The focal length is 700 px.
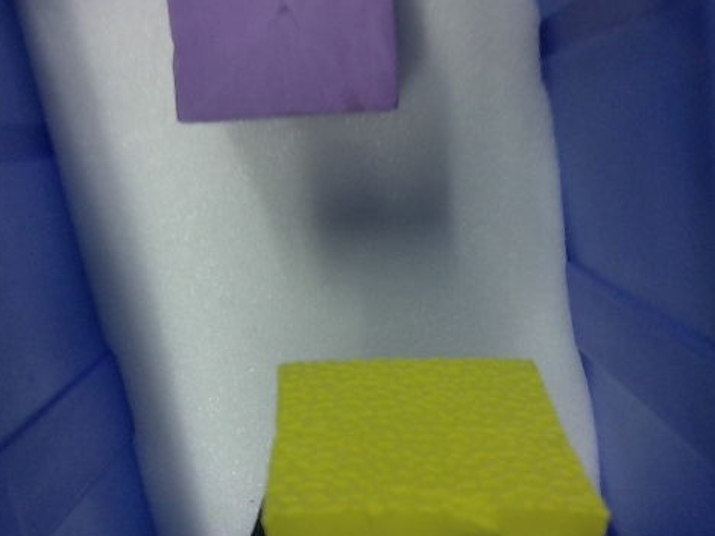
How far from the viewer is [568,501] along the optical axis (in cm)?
11.6

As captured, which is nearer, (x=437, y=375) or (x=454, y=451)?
(x=454, y=451)

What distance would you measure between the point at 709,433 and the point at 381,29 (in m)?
0.12

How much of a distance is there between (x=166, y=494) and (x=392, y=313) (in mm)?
115

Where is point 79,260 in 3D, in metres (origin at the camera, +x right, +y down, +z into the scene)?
(-0.100, -0.003, 0.254)

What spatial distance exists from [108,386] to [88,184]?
73mm

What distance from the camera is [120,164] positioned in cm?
24.9

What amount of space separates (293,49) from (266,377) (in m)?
0.13

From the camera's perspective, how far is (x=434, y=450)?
13.0 cm

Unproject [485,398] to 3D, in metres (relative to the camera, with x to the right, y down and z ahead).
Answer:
(0.026, 0.027, 0.145)

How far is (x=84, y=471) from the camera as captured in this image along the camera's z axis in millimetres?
234

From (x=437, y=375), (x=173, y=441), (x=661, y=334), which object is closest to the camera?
(x=437, y=375)

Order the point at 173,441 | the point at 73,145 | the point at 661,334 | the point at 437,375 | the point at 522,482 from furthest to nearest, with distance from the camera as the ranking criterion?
the point at 173,441 → the point at 73,145 → the point at 661,334 → the point at 437,375 → the point at 522,482

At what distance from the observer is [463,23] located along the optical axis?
0.24 metres

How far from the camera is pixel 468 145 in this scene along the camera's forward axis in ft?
0.80

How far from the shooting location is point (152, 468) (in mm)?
276

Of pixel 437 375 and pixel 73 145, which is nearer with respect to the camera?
pixel 437 375

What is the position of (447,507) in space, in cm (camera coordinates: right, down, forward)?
(1.5, 3.9, 11.6)

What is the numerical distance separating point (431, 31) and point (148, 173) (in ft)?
0.36

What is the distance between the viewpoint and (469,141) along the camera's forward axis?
24.5cm

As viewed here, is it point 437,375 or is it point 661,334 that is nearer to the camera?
point 437,375

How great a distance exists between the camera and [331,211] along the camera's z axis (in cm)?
25.3

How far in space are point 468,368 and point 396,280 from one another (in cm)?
10.4
